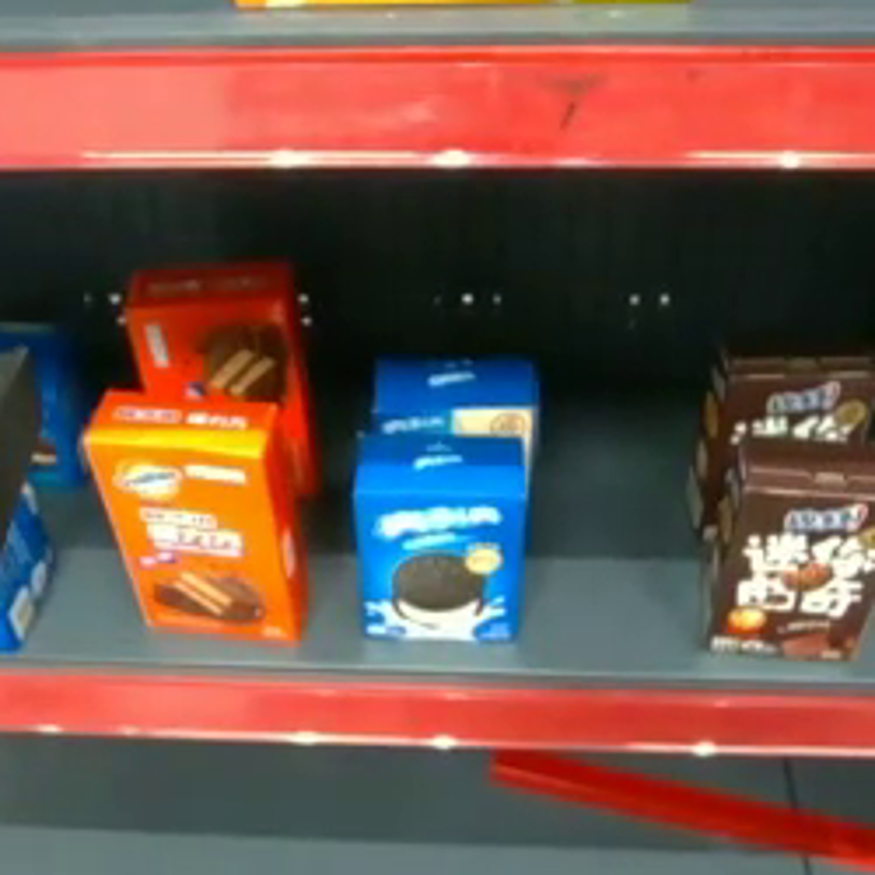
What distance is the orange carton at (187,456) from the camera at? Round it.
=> roughly 62 cm
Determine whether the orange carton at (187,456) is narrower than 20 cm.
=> yes
